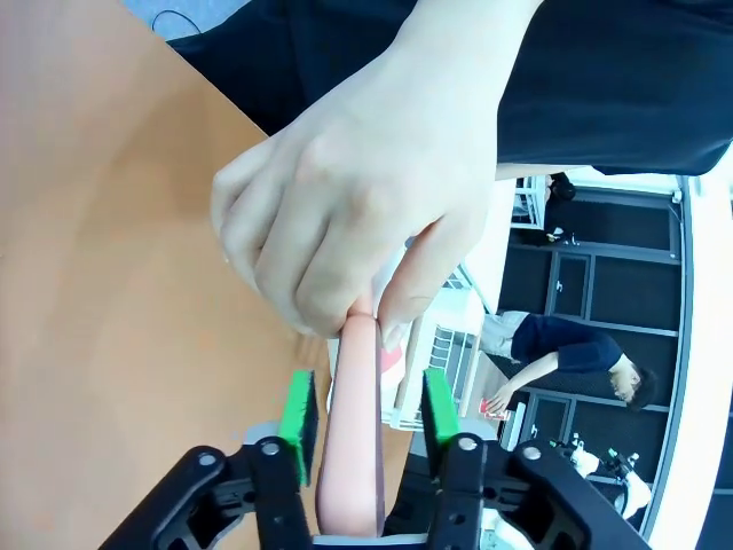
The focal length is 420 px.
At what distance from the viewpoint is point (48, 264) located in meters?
0.276

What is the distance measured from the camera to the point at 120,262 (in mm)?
341

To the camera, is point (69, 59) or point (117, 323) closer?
point (69, 59)

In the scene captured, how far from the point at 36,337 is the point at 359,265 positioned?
0.955 feet

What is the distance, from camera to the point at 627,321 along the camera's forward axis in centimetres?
410.6

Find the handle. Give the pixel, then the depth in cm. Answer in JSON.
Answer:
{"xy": [353, 460], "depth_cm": 11.3}

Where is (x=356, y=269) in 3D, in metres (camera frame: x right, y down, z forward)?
(-0.004, -0.005, 0.183)

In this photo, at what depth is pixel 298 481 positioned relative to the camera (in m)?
0.100

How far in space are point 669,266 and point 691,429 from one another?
1927 millimetres

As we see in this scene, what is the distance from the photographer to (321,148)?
0.578 ft

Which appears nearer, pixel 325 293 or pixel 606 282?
pixel 325 293

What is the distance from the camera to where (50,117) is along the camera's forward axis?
0.836ft

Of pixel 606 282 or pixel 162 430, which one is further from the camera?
pixel 606 282

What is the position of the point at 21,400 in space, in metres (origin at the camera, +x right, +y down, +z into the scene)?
(-0.290, 0.100, 0.254)

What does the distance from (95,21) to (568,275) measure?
5.052 meters

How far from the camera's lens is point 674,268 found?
4004 millimetres

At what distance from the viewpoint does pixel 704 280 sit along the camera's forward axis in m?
3.575

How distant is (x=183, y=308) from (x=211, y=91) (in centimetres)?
23.8
